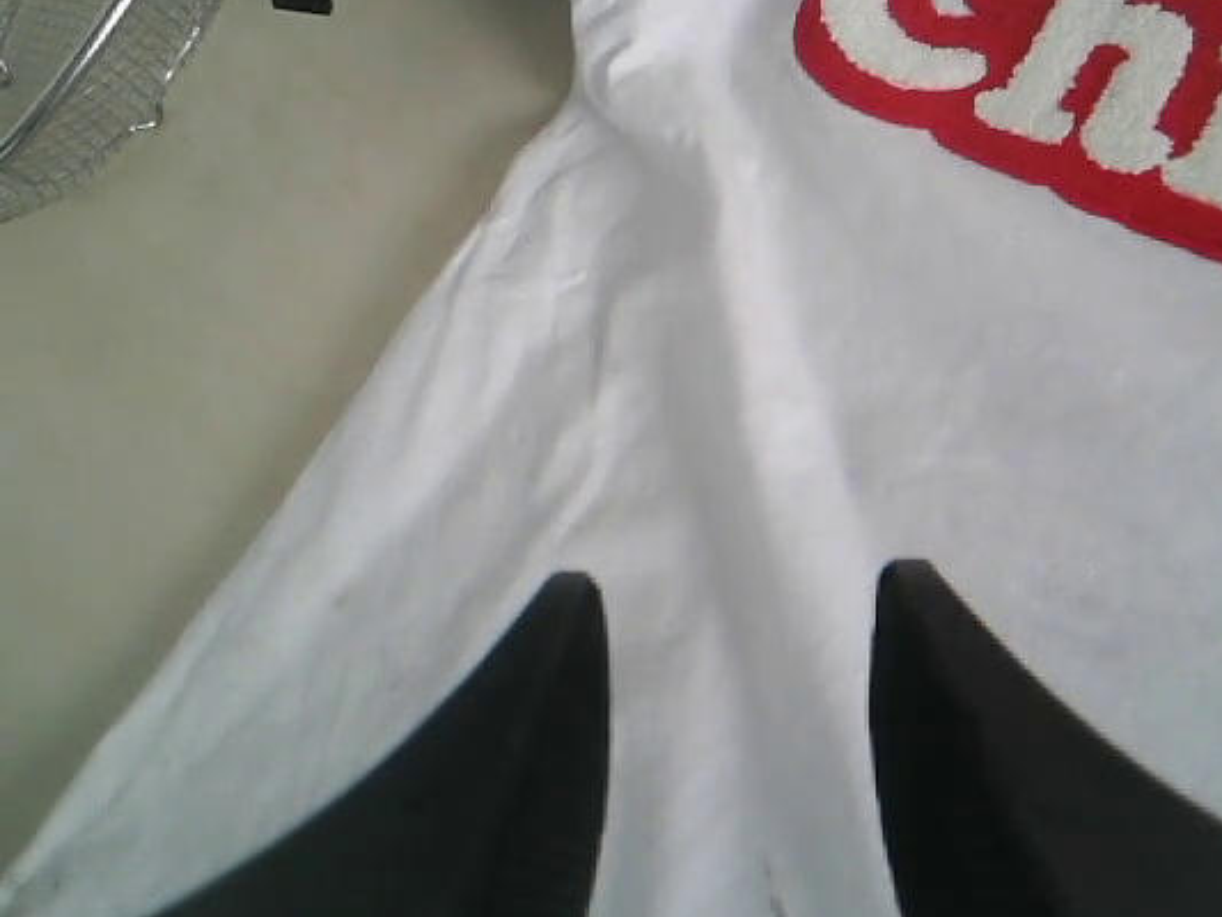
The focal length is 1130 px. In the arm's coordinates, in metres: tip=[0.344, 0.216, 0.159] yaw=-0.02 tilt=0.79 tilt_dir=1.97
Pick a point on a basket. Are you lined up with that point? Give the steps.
Basket: pixel (92, 30)
Going straight down, the gripper lands at: (988, 715)
Error right in the image ≈ -0.298 m
Error up in the image ≈ 0.235 m
Image right, in the arm's axes = (cos(yaw), sin(yaw)) = (cos(-0.02), sin(-0.02)) = (1.000, -0.020)
Image up, in the arm's axes = (-sin(yaw), cos(yaw)) = (0.020, 1.000)
Move = error right × image right + error up × image up = -0.298 × (1.000, -0.020) + 0.235 × (0.020, 1.000) = (-0.293, 0.241) m
Goal = tip + move = (0.344, 0.216) + (-0.293, 0.241) = (0.051, 0.457) m
Length of the move = √((-0.293)² + 0.241²) = 0.379 m
Lined up (within 0.02 m)? 0.379 ≥ 0.02, so no
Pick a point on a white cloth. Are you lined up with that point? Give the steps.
White cloth: pixel (757, 420)
Going straight down, the gripper lands at: (988, 715)
Error right in the image ≈ -0.055 m
Error up in the image ≈ 0.075 m
Image right, in the arm's axes = (cos(yaw), sin(yaw)) = (cos(-0.02), sin(-0.02)) = (1.000, -0.020)
Image up, in the arm's axes = (-sin(yaw), cos(yaw)) = (0.020, 1.000)
Move = error right × image right + error up × image up = -0.055 × (1.000, -0.020) + 0.075 × (0.020, 1.000) = (-0.053, 0.076) m
Goal = tip + move = (0.344, 0.216) + (-0.053, 0.076) = (0.291, 0.292) m
Length of the move = √((-0.053)² + 0.076²) = 0.093 m
Lined up (within 0.02 m)? 0.093 ≥ 0.02, so no
